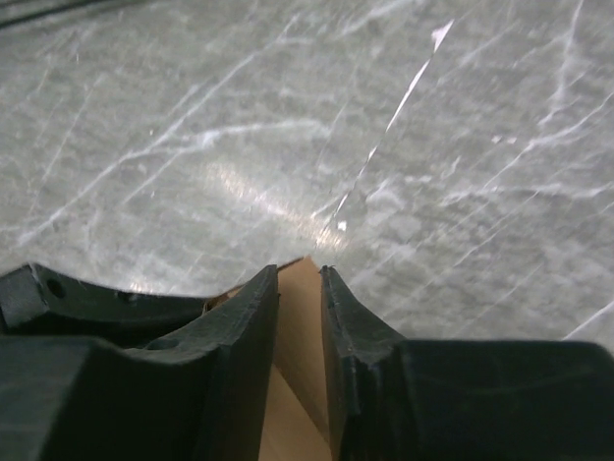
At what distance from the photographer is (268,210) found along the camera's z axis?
27.4 cm

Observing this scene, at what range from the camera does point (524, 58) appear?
0.27m

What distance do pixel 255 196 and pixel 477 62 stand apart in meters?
0.19

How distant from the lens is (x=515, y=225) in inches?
9.87

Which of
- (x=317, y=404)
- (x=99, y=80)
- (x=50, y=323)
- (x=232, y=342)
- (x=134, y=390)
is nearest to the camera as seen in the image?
(x=134, y=390)

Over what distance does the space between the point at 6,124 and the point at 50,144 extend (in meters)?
0.05

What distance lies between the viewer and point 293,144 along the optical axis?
0.923 ft

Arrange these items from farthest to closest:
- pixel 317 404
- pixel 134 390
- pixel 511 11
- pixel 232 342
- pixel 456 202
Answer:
pixel 511 11 → pixel 456 202 → pixel 317 404 → pixel 232 342 → pixel 134 390

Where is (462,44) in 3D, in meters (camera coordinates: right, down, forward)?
(0.114, -0.137, 0.279)

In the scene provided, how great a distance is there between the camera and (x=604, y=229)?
0.24m

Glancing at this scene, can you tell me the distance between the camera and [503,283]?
0.24 meters

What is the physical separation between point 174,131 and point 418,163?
183 millimetres

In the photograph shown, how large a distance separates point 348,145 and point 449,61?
9.8 centimetres

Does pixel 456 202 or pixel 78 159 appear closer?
pixel 456 202

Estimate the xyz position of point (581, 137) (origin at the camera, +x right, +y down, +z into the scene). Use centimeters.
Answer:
(18.6, -6.3, 25.6)

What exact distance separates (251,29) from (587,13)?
248 millimetres

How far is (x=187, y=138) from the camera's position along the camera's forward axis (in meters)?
0.29

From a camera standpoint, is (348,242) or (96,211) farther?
(96,211)

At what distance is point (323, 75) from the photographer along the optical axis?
0.29 m

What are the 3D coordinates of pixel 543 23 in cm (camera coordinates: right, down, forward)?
(17.2, -15.1, 27.5)

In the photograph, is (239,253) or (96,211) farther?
(96,211)

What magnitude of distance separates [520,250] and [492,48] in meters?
0.15

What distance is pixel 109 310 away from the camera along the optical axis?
0.14 metres
